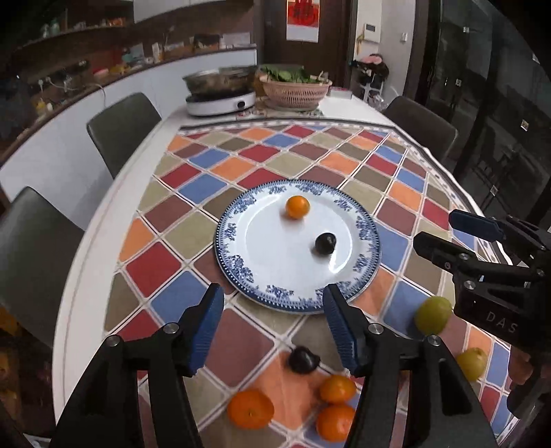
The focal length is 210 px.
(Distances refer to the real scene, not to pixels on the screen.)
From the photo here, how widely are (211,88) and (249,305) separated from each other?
0.636 meters

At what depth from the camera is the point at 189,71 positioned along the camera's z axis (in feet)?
4.092

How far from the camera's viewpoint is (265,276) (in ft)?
0.778

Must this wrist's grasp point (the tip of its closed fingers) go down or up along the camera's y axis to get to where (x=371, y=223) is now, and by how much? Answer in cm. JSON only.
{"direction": "up", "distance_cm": 5.0}

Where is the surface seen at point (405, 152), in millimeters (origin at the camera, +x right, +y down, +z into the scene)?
(367, -228, 473)

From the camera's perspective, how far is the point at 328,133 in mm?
501

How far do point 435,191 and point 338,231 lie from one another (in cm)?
29.8

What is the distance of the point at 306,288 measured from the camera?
22.6 cm

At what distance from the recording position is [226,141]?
465 mm

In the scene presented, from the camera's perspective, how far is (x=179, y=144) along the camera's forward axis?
0.469m

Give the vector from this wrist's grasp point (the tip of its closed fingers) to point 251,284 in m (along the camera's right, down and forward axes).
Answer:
(-0.023, 0.019, 0.094)

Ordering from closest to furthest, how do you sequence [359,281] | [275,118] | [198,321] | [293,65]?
1. [198,321]
2. [359,281]
3. [275,118]
4. [293,65]

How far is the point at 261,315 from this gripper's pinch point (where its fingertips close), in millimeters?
99

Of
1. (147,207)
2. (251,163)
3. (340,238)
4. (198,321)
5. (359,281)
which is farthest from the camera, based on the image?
(251,163)

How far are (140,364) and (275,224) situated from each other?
248mm

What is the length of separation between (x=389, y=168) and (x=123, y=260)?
537 millimetres

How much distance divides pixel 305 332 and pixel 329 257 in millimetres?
99

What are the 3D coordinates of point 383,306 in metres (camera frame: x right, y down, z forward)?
(0.129, 0.085, 0.216)

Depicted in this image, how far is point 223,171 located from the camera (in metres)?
0.382

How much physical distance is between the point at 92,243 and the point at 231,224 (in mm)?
261

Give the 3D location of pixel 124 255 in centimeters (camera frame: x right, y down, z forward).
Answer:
(-22.2, 3.1, 25.8)

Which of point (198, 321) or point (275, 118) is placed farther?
point (275, 118)

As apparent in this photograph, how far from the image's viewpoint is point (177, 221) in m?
0.300

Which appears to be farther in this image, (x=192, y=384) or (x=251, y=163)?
(x=251, y=163)

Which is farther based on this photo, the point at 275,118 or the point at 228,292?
the point at 275,118

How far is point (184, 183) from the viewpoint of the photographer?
0.359 meters

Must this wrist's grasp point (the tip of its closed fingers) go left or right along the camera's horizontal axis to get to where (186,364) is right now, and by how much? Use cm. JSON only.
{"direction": "left", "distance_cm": 3.1}
